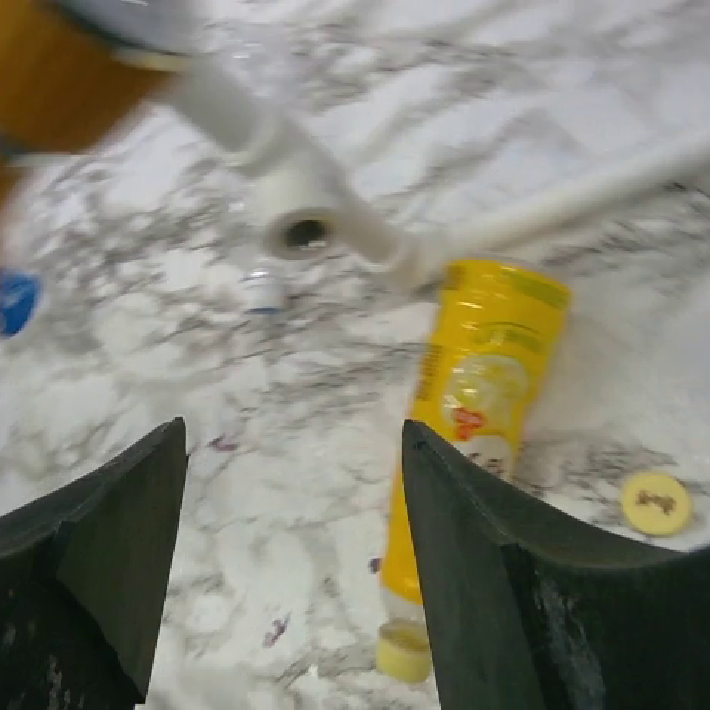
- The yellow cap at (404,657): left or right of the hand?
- Confirmed: right.
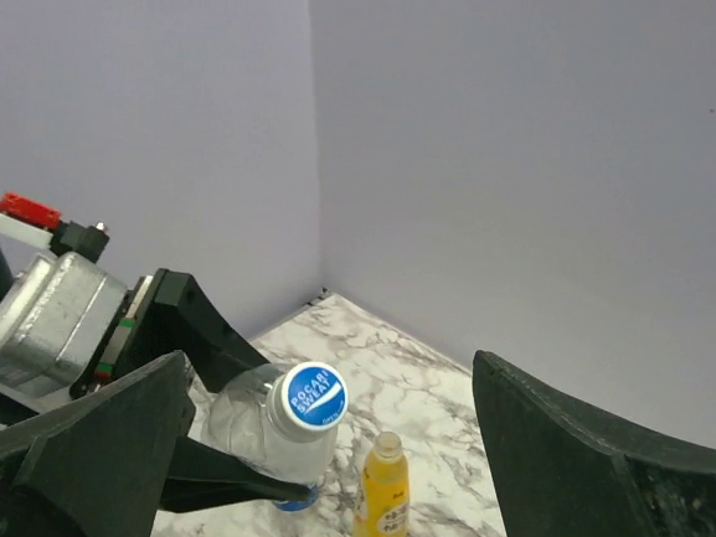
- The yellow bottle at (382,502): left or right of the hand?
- Confirmed: right.
